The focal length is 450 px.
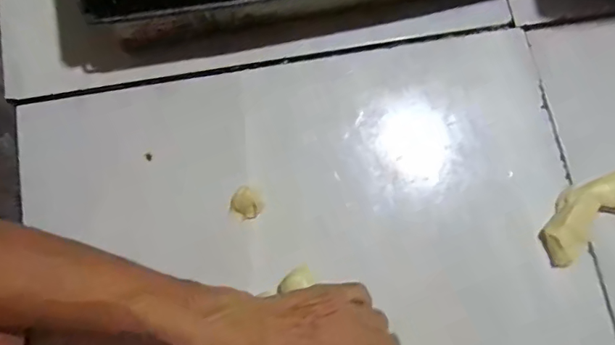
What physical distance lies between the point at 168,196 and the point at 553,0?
17.07 inches

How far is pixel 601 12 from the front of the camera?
0.461m

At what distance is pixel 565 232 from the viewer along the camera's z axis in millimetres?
394

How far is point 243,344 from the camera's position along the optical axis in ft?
0.993

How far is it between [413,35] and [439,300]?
0.505 meters

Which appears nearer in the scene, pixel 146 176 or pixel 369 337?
pixel 369 337

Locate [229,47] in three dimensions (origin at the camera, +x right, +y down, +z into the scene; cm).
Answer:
(-7.6, -12.2, 44.1)

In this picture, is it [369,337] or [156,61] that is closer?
[369,337]

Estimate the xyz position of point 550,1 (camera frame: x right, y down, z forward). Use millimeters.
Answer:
(249, -176, 464)

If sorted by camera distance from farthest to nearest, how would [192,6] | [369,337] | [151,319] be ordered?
[192,6] > [369,337] > [151,319]

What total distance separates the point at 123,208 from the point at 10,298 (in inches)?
5.42

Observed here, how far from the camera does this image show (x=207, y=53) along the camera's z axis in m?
0.439

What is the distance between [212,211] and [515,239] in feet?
1.786

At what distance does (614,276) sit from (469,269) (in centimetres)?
20.9

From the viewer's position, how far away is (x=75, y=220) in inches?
15.92

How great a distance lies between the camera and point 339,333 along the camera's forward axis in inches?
12.71

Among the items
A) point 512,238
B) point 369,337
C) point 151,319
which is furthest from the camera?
point 512,238

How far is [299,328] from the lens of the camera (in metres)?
0.317

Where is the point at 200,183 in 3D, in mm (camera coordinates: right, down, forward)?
(-102, 11, 432)

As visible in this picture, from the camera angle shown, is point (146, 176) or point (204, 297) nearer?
point (204, 297)

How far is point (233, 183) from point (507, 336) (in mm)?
526

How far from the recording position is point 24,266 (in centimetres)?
29.5

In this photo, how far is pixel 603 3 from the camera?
17.78 inches
